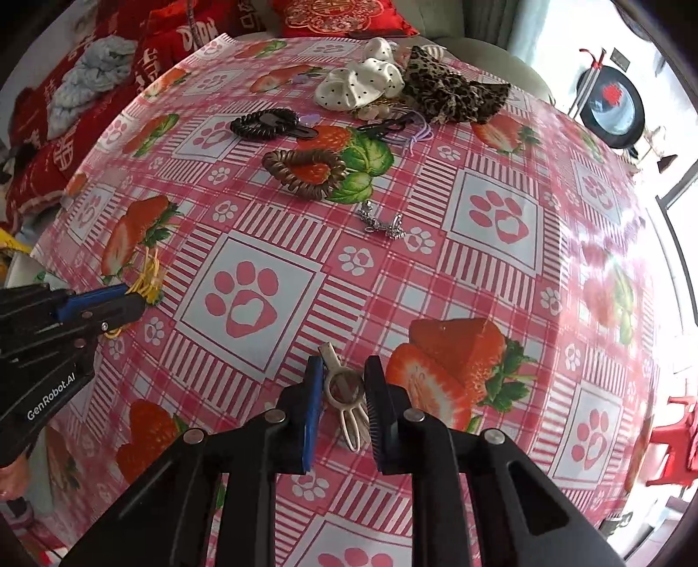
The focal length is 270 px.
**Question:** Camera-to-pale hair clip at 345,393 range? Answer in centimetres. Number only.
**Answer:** 12.5

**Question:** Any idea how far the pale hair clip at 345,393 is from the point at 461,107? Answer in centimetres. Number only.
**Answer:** 23.2

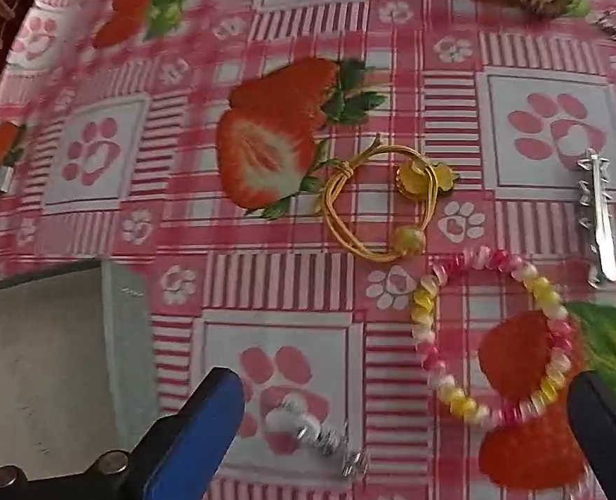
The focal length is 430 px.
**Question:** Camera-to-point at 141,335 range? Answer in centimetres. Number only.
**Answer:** 18.1

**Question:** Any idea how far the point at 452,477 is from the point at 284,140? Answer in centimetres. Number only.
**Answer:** 16.6

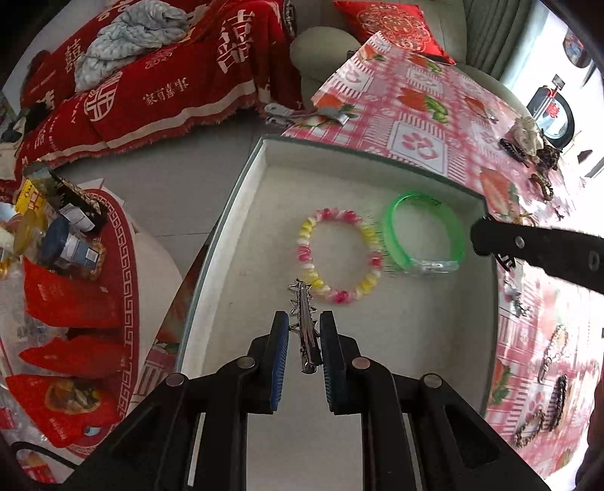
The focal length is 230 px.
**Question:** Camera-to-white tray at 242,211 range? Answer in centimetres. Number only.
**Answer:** 17.0

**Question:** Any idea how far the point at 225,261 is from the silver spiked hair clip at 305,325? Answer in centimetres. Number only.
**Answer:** 7.4

